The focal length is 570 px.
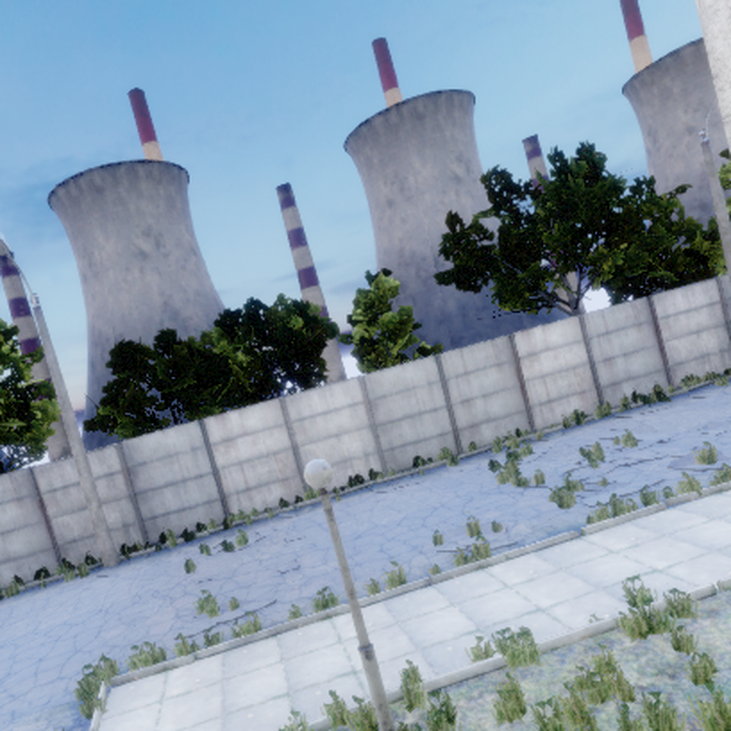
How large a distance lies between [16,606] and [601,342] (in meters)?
21.8

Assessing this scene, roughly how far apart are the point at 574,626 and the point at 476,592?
6.51 feet

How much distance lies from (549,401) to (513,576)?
1295 centimetres

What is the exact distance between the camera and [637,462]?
15320 millimetres

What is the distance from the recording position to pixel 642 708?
20.9 ft

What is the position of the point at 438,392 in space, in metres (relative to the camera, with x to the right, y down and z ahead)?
(2.50, 1.04, 21.18)

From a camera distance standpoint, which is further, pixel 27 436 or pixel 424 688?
pixel 27 436

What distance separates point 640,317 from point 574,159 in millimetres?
8176

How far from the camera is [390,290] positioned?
86.0 feet

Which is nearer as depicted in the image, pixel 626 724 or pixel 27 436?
pixel 626 724

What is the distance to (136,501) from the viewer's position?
1836cm

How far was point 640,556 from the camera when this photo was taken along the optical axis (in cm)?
1004

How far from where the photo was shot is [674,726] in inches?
231

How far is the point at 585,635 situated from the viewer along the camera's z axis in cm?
790

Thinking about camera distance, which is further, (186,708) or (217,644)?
(217,644)

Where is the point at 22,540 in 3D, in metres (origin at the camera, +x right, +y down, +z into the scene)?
(-11.50, 5.88, 17.46)

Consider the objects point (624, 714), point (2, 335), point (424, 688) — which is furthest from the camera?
point (2, 335)

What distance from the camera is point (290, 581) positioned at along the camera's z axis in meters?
12.3

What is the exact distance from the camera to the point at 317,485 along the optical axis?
6063mm

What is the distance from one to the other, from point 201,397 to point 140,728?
602 inches

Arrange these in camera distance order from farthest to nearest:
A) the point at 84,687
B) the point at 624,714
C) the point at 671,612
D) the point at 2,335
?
the point at 2,335, the point at 84,687, the point at 671,612, the point at 624,714

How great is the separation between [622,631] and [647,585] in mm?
1394

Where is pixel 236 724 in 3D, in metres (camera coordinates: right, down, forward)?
(-1.79, 4.96, 7.41)
